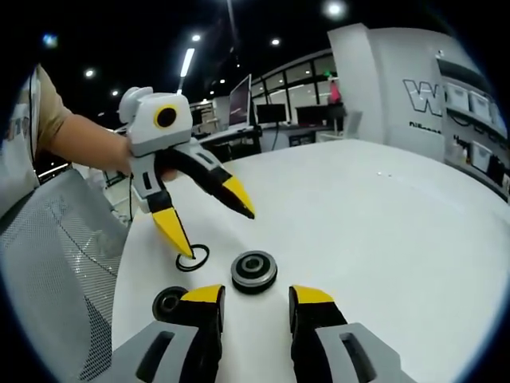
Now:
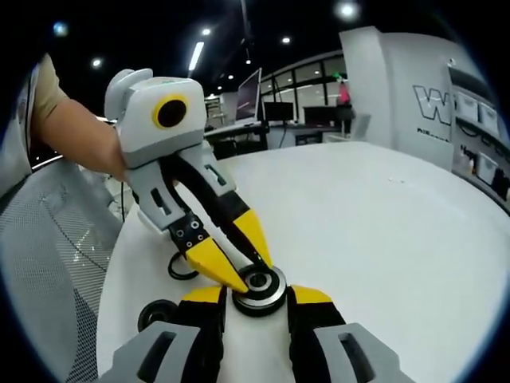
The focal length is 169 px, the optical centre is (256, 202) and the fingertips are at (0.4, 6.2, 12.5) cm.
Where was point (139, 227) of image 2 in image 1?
[146, 227]
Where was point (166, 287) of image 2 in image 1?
[175, 279]
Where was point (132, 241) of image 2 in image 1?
[141, 240]
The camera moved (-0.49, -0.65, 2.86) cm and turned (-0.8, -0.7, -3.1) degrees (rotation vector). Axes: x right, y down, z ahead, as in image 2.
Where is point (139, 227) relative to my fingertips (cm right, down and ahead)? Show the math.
In image 1: (146, 227)
Lens distortion: too large to triangulate
Depth by eye ≈ 23.2 cm
Right of the camera ≈ -19.9 cm
Down from the camera ≈ 4.1 cm
From the fingertips = (right, down, depth) - fingertips = (-19.9, 4.1, 23.2) - (0.4, 6.2, 12.5) = (-20.3, -2.1, 10.7) cm
If I closed now, would that point be between the fingertips? no
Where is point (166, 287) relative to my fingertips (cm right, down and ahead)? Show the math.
In image 1: (175, 279)
Lens distortion: too large to triangulate
Depth by eye ≈ 13.2 cm
Right of the camera ≈ -8.8 cm
Down from the camera ≈ 8.3 cm
From the fingertips = (right, down, depth) - fingertips = (-8.8, 8.3, 13.2) - (0.4, 6.2, 12.5) = (-9.2, 2.1, 0.7) cm
If I closed now, would that point be between the fingertips? no
